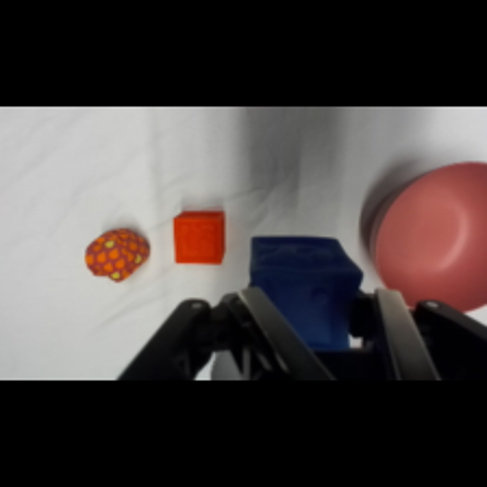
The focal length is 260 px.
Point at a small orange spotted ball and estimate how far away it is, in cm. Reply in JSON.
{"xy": [118, 255], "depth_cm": 31.5}
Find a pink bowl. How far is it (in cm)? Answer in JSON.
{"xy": [435, 231], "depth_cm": 34.7}
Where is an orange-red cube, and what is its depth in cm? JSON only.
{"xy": [201, 235], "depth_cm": 31.0}
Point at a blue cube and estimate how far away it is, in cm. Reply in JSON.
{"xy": [307, 292], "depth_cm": 12.6}
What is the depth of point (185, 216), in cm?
32.1
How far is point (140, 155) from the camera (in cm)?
33.7
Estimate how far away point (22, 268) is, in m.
0.38
